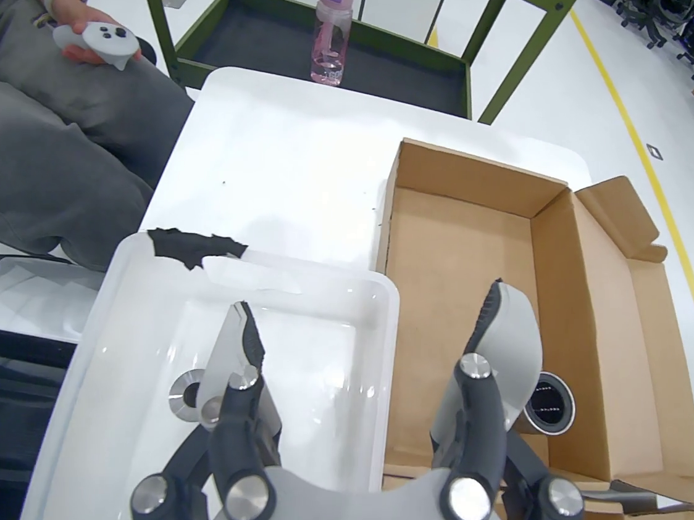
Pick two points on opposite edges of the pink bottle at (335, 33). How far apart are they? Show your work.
True size ≈ 7.1 cm
Endpoints: (316, 32), (349, 35)
Apparent size = √((349 - 316)² + (35 - 32)²) = 33 px
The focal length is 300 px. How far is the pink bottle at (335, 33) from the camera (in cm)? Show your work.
Depth = focal length · true size / apparent size = 300 · 7.1 / 33 = 64.5 cm
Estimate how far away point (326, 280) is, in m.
0.23
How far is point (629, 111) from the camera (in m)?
1.89
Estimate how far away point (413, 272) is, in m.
0.34
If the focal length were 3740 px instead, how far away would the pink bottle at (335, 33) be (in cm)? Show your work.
Depth = focal length · true size / apparent size = 3740 · 7.1 / 33 = 804.7 cm
